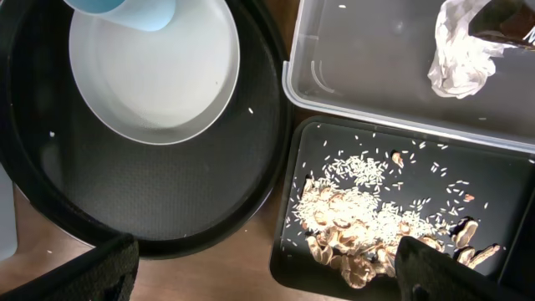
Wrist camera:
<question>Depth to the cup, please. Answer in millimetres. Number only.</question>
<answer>243</answer>
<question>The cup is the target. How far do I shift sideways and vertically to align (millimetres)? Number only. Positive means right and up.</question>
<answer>[-111, +80]</answer>
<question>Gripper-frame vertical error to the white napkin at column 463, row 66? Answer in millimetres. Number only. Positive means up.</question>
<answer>+41</answer>
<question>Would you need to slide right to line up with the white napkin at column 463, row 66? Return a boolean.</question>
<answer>true</answer>
